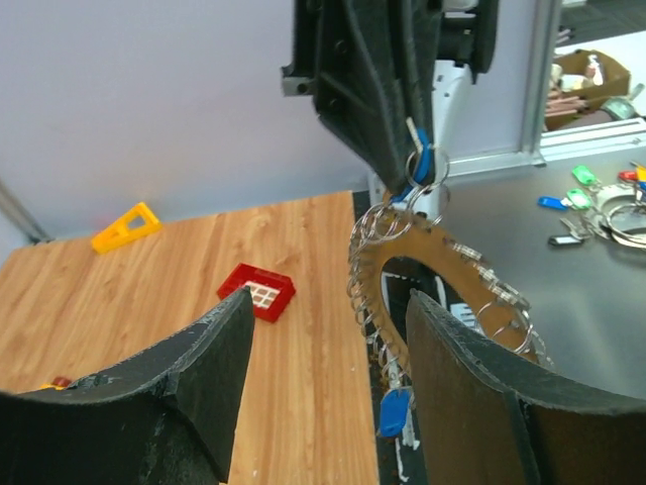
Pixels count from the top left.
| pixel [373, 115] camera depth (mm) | 197 |
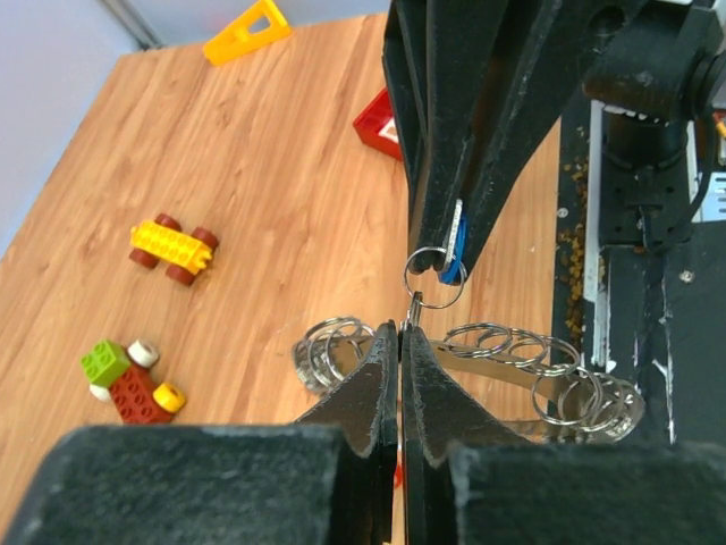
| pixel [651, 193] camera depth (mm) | 394 |
